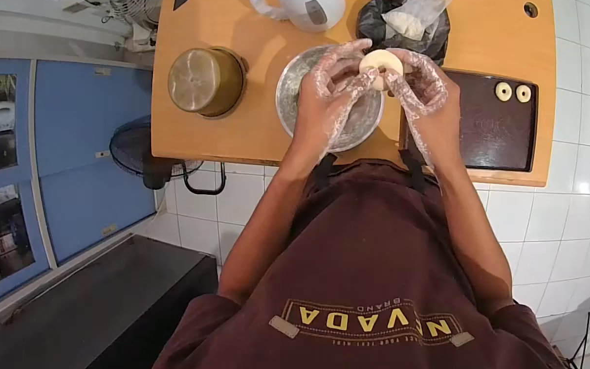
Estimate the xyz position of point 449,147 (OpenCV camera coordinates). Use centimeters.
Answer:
(17.4, -4.1, 30.6)

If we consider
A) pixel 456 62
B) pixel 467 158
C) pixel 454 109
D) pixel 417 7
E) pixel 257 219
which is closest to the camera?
pixel 454 109

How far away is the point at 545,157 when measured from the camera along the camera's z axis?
0.601m

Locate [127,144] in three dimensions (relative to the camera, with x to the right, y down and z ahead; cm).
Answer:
(-82.2, -17.9, 129.3)

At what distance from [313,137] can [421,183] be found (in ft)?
0.747

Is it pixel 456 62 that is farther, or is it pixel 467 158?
pixel 467 158

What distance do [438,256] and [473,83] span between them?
502mm

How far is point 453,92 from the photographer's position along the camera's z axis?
0.292 meters

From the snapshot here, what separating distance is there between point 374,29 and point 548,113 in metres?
0.521

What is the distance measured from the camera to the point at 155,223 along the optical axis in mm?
1714

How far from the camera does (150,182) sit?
1402mm

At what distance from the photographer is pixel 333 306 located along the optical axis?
0.849ft

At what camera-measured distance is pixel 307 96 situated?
0.334 metres

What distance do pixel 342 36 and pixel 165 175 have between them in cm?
107.1

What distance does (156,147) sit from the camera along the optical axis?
88.6 cm

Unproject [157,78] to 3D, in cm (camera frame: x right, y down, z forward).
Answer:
(-43.1, -31.2, 81.4)

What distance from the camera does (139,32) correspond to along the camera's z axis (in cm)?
135.5

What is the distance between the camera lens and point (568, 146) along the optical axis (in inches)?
44.54

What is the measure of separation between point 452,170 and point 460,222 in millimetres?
74

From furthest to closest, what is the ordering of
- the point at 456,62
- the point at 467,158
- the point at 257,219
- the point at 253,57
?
the point at 253,57 > the point at 467,158 > the point at 456,62 > the point at 257,219

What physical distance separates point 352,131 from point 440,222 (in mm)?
354

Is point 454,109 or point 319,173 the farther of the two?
point 319,173
